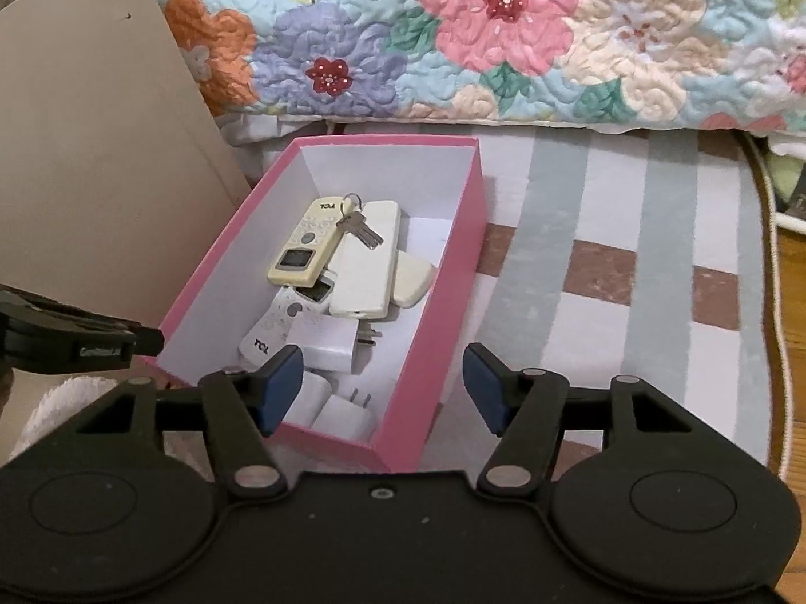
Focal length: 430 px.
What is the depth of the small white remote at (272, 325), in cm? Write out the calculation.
True size: about 11.6 cm
Edges: (240, 353), (329, 278)
Size in pixels = sqrt((329 - 240)^2 + (353 - 278)^2) = 116 px
Depth = focal length * true size / size in pixels = 430 * 11.6 / 116 = 43.0 cm
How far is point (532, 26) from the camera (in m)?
0.348
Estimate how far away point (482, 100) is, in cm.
40.8
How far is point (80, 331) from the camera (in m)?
0.151
